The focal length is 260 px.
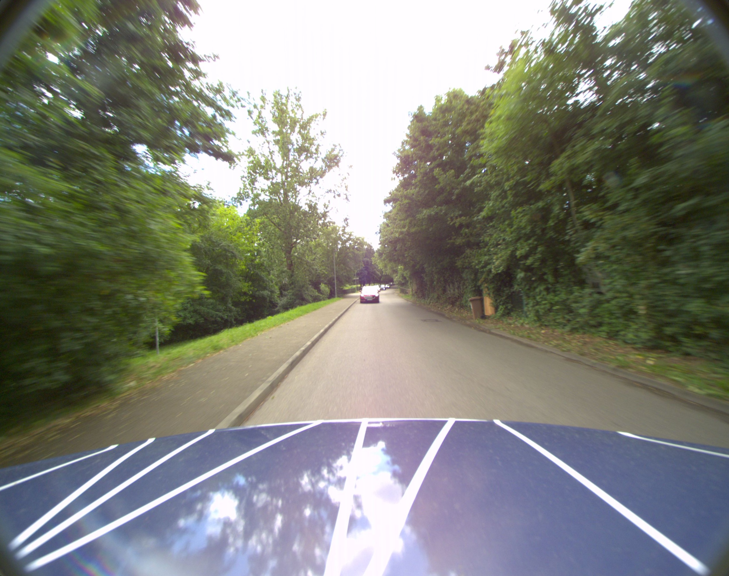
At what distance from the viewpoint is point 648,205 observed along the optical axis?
3798mm

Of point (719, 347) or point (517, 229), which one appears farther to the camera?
point (517, 229)

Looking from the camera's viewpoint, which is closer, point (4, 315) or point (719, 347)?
point (4, 315)

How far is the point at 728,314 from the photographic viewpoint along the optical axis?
11.1ft

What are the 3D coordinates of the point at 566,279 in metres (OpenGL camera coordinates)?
(4.96, 0.27, -6.34)

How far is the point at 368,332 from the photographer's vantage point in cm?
947

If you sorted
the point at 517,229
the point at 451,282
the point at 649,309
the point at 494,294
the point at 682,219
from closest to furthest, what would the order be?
1. the point at 682,219
2. the point at 649,309
3. the point at 517,229
4. the point at 494,294
5. the point at 451,282

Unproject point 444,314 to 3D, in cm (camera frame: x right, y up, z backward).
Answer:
(414, -125, -1345)

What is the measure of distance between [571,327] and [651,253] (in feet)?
8.12

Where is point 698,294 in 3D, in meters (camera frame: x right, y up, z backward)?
(4.56, -0.05, -3.51)

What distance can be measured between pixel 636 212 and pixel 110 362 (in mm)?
8233

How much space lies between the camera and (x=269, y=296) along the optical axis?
39.0 meters

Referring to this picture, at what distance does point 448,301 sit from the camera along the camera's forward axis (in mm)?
15211

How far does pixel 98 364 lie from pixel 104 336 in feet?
1.67

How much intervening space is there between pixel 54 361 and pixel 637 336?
338 inches

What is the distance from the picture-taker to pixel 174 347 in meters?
20.6

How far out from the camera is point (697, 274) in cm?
366

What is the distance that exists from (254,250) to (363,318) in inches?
959

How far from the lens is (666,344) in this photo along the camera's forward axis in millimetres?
4185

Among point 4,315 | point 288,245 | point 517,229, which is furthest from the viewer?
point 288,245

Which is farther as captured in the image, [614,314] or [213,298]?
[213,298]

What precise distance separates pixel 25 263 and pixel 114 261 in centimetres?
76

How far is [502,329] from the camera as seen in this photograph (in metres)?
8.40
